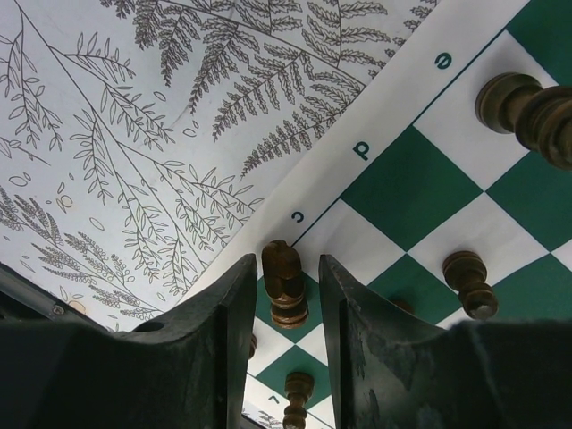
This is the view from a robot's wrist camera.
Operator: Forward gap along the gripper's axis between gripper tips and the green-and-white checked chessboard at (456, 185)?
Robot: 0.4 inches
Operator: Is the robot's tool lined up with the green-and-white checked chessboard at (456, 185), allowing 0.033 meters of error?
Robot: Nope
